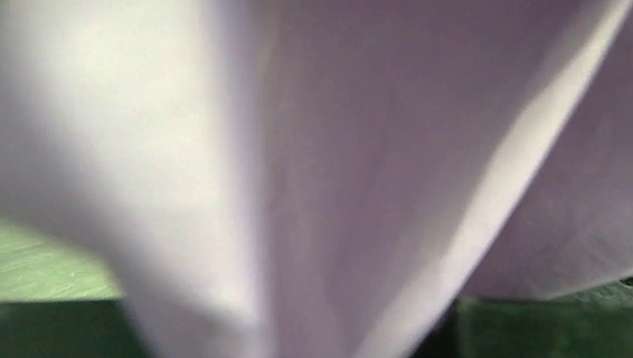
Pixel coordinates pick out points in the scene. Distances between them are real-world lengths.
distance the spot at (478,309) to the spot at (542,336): 0.2in
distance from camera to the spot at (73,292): 16.1in
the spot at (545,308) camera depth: 1.3in
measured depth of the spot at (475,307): 1.4in
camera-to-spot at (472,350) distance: 1.4in
